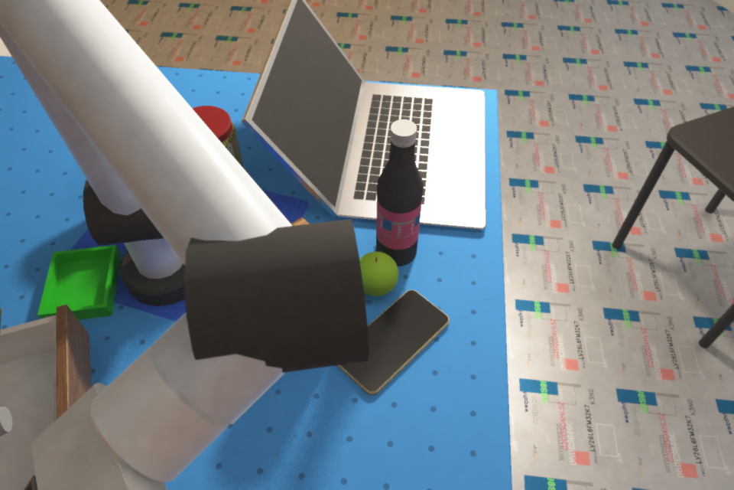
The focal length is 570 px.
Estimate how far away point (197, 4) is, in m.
2.736
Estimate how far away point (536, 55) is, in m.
2.470
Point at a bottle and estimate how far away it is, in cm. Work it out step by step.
Pixel: (400, 197)
Endpoints: (377, 192), (422, 193)
Size in the image = √((422 - 377)² + (193 - 192)²) = 45 px
Physical size ≈ 5.7 cm
Distance from the camera = focal length · physical size / size in the image = 570 · 5.7 / 45 = 72.2 cm
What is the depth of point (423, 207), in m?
0.886
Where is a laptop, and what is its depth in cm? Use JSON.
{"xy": [353, 129], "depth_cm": 99.3}
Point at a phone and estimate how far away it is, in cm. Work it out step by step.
Pixel: (396, 341)
Endpoints: (351, 380), (430, 303)
Size in the image = √((430 - 351)² + (380 - 303)²) = 110 px
Physical size ≈ 15.2 cm
Distance from the camera = focal length · physical size / size in the image = 570 · 15.2 / 110 = 78.8 cm
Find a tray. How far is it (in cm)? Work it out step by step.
Pixel: (82, 282)
Endpoints: (46, 281), (116, 282)
Size in the image = √((116 - 46)² + (282 - 281)²) = 70 px
Physical size ≈ 9.6 cm
Distance from the camera = focal length · physical size / size in the image = 570 · 9.6 / 70 = 78.2 cm
